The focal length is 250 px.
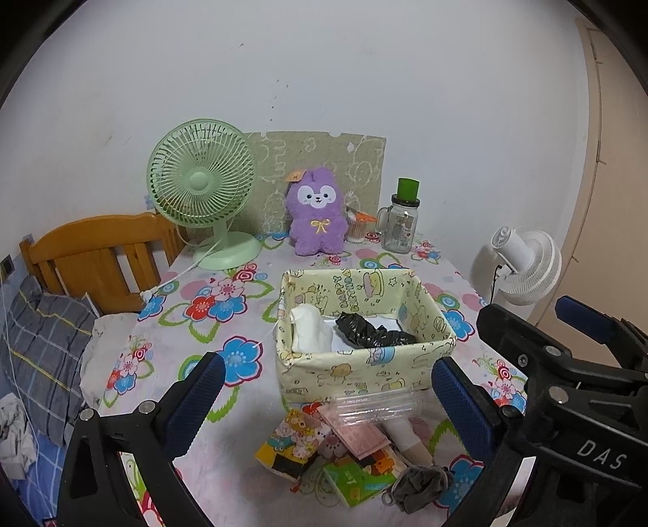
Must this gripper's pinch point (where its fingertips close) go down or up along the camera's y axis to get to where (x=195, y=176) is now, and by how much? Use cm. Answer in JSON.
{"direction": "up", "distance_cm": 21.7}

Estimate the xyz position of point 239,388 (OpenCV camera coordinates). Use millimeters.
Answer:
(-113, 137, 288)

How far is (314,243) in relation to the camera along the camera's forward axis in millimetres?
566

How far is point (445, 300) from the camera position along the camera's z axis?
464mm

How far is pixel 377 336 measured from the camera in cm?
32.8

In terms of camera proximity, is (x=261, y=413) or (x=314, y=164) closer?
(x=261, y=413)

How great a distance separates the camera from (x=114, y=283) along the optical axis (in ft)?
2.097

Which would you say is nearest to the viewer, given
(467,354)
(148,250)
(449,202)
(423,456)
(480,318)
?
(480,318)

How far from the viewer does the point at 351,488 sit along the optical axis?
17.5 cm

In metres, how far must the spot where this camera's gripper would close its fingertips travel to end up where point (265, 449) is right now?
0.167

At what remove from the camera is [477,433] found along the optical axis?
6.0cm

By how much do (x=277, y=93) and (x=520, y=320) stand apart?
651mm

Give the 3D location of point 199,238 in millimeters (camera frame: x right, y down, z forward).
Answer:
(-368, -130, 645)

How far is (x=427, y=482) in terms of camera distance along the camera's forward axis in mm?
157

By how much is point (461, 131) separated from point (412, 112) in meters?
0.174

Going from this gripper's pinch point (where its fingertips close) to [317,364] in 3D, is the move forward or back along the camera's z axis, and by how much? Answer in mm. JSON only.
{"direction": "forward", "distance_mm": 91}

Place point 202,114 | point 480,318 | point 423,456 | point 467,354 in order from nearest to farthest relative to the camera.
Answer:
point 480,318, point 423,456, point 467,354, point 202,114

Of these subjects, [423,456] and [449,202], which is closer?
[423,456]

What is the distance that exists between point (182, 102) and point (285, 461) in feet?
2.468

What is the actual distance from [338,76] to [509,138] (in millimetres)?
614

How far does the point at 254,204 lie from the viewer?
63.2 cm

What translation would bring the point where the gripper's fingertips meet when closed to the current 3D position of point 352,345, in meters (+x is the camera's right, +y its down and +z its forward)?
(0.038, 0.055, 0.223)

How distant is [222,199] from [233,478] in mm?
432

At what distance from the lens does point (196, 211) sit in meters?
0.402

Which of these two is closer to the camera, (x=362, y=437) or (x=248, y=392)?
(x=362, y=437)

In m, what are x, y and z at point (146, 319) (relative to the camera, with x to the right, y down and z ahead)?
(-0.334, 0.067, 0.370)

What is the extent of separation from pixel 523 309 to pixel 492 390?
1.097 meters
